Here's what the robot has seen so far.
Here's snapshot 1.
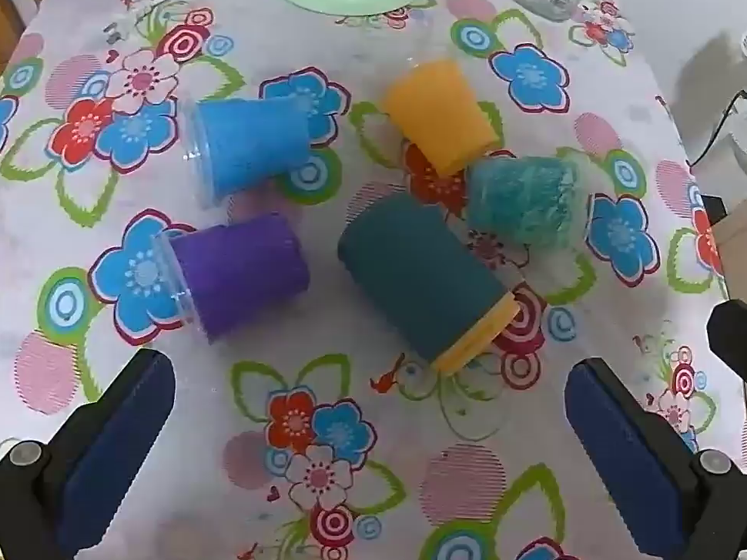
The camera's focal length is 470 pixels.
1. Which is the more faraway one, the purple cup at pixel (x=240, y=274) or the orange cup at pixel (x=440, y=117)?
The orange cup.
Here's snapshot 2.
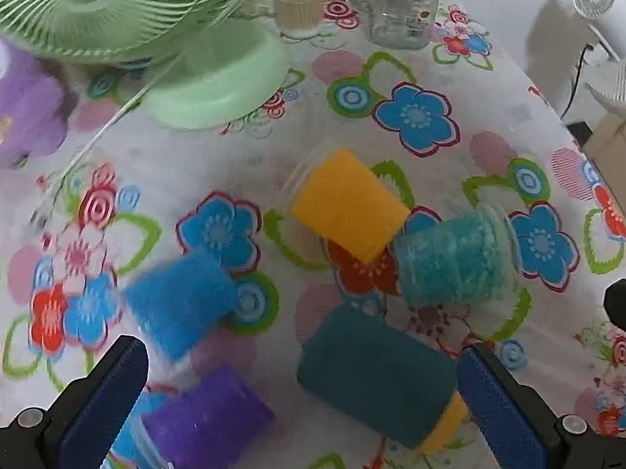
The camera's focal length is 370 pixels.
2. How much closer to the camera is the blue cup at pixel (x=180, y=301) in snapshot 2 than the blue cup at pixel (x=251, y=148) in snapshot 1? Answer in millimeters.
60mm.
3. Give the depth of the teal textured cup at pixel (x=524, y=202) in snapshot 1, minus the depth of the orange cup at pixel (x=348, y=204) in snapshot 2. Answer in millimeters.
40mm.
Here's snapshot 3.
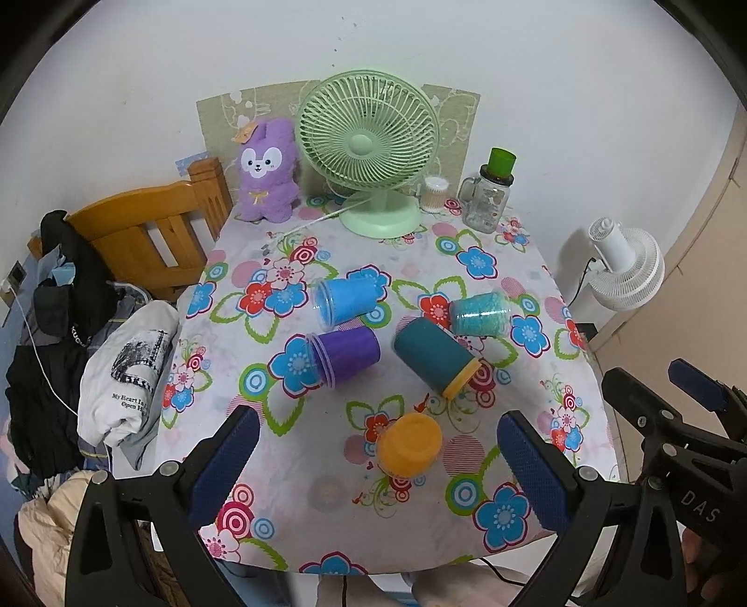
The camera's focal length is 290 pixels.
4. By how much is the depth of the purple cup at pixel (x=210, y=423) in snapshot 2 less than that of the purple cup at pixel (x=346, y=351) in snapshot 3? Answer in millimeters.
139mm.
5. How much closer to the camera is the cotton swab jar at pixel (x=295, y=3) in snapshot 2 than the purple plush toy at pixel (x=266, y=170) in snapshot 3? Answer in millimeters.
116mm.
